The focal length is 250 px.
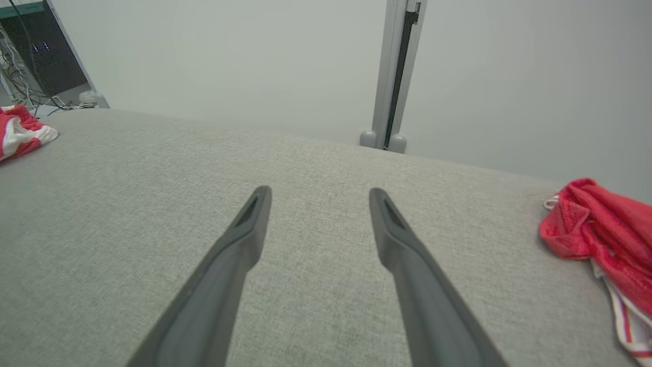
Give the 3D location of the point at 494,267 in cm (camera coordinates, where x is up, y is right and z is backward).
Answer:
(-6.4, 12.5, -17.8)

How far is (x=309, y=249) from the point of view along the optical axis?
0.617 ft

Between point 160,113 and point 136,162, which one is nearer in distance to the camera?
point 136,162

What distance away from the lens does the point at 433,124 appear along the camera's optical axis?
535mm

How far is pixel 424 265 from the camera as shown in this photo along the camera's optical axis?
0.233 ft

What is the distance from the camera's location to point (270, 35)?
538 mm

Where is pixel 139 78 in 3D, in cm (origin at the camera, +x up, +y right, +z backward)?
(31.3, -56.6, -74.4)

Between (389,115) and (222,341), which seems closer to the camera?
(222,341)

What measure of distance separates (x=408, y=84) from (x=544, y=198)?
34.1 cm

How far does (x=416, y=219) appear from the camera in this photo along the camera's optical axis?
8.43 inches

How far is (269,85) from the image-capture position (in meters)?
0.610

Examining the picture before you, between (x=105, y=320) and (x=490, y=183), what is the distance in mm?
348

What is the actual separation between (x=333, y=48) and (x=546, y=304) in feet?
1.698

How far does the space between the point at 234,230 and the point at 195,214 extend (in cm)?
15.8

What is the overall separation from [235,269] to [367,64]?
0.524m

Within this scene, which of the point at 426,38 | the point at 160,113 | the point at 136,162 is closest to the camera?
the point at 136,162

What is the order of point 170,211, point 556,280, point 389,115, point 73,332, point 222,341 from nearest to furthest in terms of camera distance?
point 222,341
point 73,332
point 556,280
point 170,211
point 389,115

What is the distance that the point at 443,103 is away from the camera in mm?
503

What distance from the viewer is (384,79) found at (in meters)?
0.517

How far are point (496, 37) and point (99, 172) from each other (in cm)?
61.2

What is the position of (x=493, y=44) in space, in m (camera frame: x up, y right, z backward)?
(0.236, 0.294, -0.419)

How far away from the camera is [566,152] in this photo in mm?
474

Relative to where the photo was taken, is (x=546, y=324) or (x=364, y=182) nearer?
(x=546, y=324)
